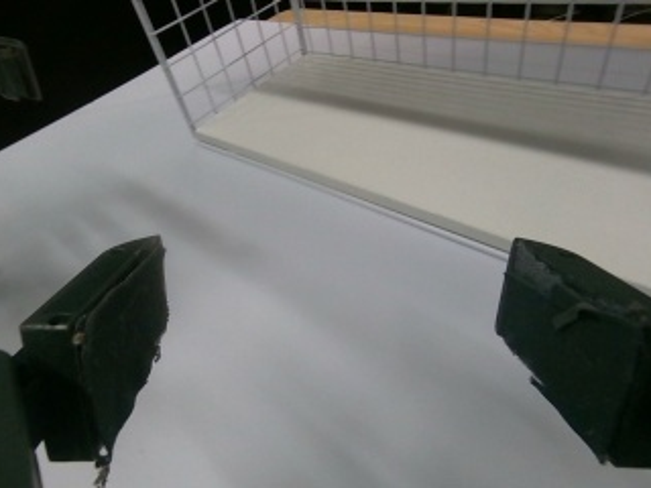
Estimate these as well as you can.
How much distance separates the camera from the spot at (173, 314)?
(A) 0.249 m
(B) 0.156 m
A

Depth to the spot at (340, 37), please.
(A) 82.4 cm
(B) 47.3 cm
B

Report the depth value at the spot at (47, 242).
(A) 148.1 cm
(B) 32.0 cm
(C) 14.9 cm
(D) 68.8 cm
B

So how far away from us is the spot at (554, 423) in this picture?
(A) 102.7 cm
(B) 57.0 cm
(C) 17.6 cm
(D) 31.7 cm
C

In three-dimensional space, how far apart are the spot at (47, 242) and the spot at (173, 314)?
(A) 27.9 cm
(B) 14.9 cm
B

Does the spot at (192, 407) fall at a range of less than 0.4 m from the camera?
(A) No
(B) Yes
B

